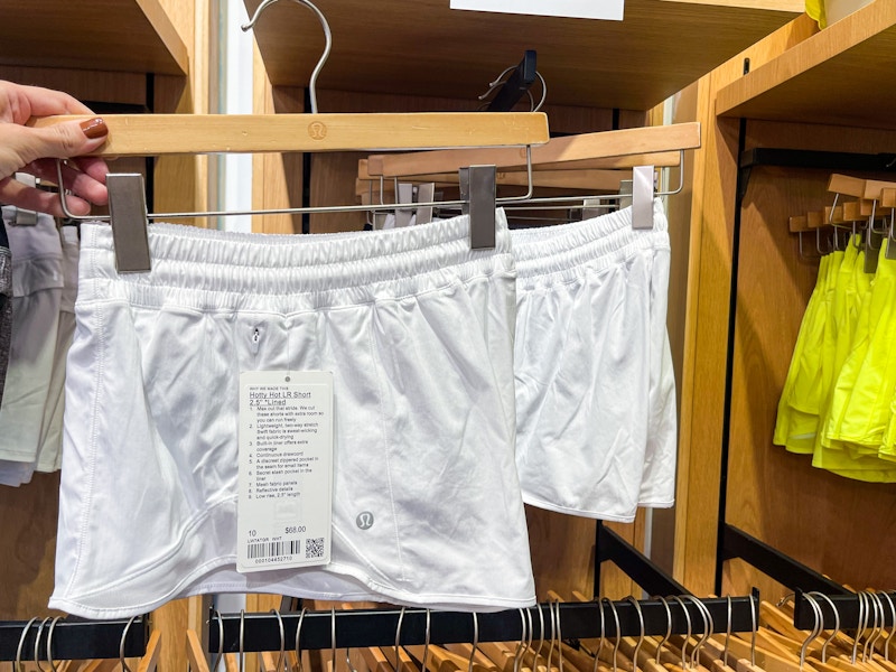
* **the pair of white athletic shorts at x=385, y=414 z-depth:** 79.1 cm
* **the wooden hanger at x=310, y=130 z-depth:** 76.7 cm
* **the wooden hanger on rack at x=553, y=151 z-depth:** 100.2 cm
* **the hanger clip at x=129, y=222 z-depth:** 73.9 cm
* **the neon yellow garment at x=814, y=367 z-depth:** 128.5 cm
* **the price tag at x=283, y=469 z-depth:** 77.0 cm
